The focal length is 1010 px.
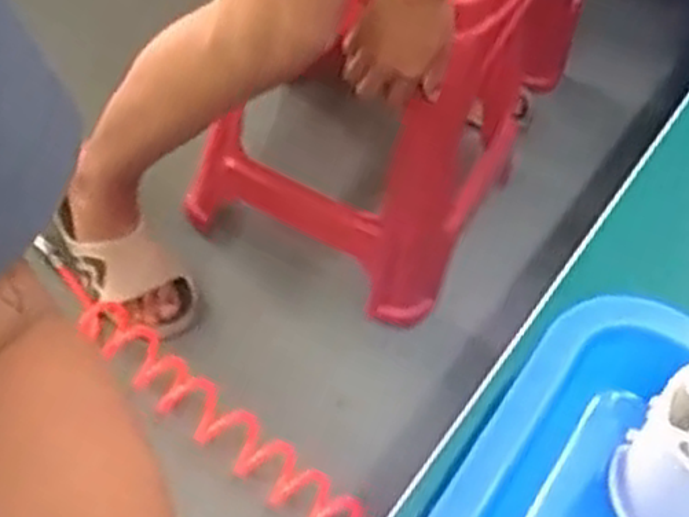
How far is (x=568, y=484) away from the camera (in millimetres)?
384

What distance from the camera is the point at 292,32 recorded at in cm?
85.9

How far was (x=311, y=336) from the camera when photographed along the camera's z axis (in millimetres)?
1351

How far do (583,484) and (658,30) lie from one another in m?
1.464

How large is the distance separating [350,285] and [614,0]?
30.76 inches

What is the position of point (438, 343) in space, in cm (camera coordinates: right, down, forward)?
(11.9, 10.7, 131.7)

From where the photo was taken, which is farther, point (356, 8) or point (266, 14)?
point (356, 8)

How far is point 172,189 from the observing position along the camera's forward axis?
1.368 metres

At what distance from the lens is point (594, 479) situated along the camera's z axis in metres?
0.385

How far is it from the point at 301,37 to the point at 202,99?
0.549 ft

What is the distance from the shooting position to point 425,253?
122.6 centimetres

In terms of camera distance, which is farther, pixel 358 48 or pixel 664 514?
pixel 358 48

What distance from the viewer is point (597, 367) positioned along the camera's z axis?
38.6 centimetres

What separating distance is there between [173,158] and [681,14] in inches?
34.54

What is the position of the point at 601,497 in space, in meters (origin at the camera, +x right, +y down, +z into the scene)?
(0.095, 0.088, 0.387)

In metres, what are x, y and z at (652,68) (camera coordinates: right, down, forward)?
(0.524, -0.327, 1.731)

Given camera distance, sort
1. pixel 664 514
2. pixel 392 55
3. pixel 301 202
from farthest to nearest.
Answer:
pixel 301 202 > pixel 392 55 > pixel 664 514

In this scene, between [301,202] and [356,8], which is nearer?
[356,8]

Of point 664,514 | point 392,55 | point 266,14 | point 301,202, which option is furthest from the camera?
point 301,202

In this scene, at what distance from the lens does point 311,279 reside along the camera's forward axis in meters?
1.343

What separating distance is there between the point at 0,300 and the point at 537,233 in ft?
3.785

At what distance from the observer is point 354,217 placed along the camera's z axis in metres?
1.204

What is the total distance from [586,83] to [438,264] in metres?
0.741
